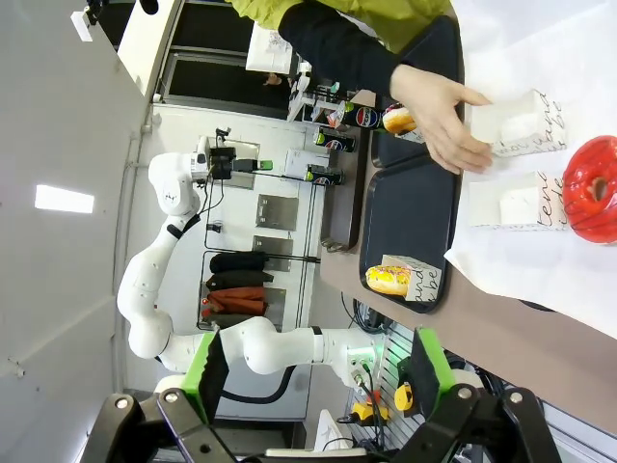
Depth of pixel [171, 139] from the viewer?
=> Relative to the camera, pixel [171, 139] sits at a depth of 367.3 centimetres.
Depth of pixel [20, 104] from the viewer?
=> Relative to the camera, pixel [20, 104] sits at a depth of 127.3 centimetres.
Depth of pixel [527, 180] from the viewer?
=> Relative to the camera, pixel [527, 180] sits at a depth of 32.8 centimetres.
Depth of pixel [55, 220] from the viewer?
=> Relative to the camera, pixel [55, 220] sits at a depth of 193.4 centimetres.
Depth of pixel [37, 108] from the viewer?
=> Relative to the camera, pixel [37, 108] sits at a depth of 144.5 centimetres.
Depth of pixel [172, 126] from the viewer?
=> Relative to the camera, pixel [172, 126] sits at a depth of 366.2 centimetres.
